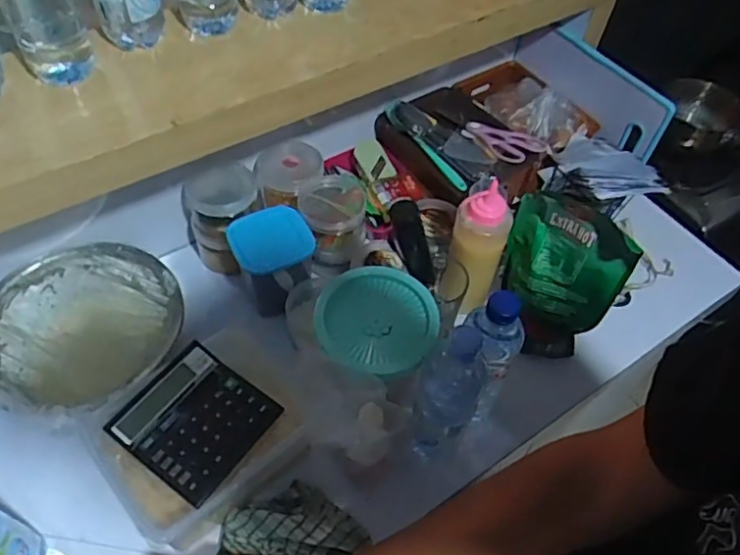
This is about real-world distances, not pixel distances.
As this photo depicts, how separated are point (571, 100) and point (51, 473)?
885mm

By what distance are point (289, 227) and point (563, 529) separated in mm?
473

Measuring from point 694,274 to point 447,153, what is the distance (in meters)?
0.43

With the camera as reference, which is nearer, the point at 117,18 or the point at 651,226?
the point at 117,18

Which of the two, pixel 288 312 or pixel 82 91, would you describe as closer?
pixel 82 91

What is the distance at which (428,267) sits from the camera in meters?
0.65

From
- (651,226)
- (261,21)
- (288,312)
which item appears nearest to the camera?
(261,21)

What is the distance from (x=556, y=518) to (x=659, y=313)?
0.53 metres

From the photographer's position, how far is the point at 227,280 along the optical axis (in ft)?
2.80

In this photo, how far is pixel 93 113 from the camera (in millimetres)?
608

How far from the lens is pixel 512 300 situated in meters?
0.58

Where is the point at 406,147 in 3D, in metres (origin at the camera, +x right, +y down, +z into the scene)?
(0.056, -0.198, 0.905)

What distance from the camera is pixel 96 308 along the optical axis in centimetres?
71.7

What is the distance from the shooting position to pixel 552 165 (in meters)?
0.90

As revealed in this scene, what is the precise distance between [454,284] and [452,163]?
0.18 m

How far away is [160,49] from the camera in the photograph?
65.9 centimetres

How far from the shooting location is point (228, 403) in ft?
2.05

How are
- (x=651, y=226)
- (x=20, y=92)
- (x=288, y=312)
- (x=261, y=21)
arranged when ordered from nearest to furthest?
(x=20, y=92), (x=261, y=21), (x=288, y=312), (x=651, y=226)

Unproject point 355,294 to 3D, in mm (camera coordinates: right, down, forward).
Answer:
(-16, 20, 676)

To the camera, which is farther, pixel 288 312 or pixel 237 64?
pixel 288 312

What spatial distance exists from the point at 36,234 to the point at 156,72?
266mm

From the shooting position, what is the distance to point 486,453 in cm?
73.6

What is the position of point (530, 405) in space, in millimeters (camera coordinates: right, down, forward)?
(209, 167, 771)
